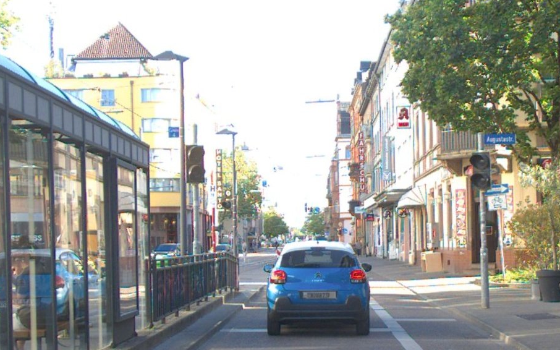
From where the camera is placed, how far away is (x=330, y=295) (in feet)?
50.7

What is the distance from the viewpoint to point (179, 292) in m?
16.6

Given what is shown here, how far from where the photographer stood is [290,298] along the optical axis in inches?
609

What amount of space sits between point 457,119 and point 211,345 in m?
20.5

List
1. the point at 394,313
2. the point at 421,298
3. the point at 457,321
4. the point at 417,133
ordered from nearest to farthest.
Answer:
1. the point at 457,321
2. the point at 394,313
3. the point at 421,298
4. the point at 417,133

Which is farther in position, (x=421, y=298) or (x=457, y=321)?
(x=421, y=298)

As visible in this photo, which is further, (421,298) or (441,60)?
(441,60)

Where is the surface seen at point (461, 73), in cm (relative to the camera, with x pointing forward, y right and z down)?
(2822, 515, -274)

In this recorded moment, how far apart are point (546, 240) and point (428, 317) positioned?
524 cm

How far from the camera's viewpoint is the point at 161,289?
14.7 m

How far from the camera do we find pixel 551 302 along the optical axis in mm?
20424

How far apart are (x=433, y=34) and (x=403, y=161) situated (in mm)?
27324

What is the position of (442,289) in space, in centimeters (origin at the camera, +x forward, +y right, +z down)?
(2836, 466, 313)

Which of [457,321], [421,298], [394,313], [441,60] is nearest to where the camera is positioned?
[457,321]

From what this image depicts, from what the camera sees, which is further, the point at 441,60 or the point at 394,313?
the point at 441,60

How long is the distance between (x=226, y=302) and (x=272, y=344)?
8193 mm

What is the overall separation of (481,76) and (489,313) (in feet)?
36.6

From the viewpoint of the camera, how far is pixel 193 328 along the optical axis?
53.3ft

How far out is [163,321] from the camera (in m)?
15.4

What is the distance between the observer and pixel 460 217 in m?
37.1

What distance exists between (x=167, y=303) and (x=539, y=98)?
67.1ft

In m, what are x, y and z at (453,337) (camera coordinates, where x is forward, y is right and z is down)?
(15.25, 2.70, 2.39)

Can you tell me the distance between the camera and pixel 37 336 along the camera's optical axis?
9310 mm
